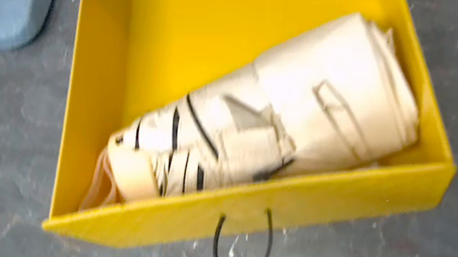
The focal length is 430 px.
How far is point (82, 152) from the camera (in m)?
0.25
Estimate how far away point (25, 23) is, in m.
0.46
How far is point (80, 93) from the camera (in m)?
0.26
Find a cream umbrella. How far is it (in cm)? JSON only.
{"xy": [284, 109], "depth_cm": 20.9}
